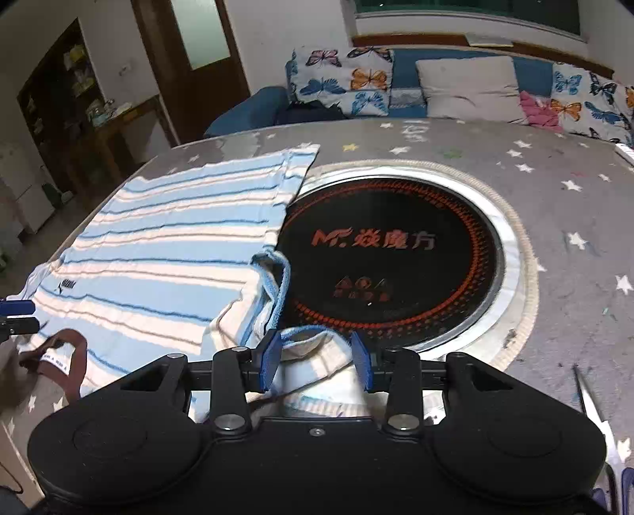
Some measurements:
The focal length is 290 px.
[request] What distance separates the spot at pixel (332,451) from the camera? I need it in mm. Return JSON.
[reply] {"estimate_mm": 50}
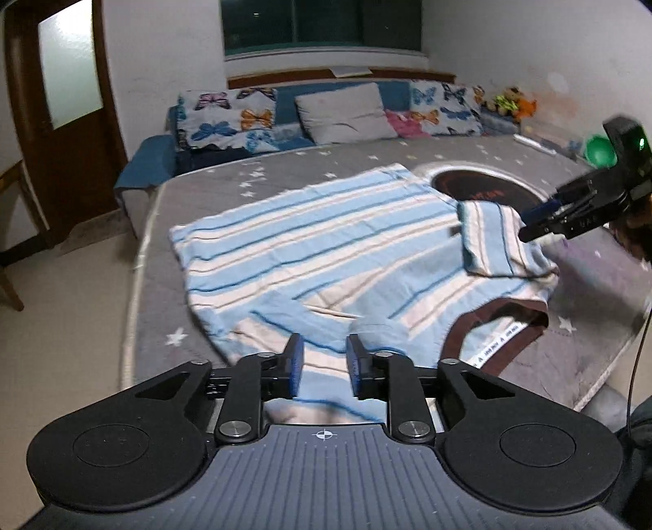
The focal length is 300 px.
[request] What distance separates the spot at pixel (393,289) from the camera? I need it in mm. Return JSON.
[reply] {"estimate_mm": 299}
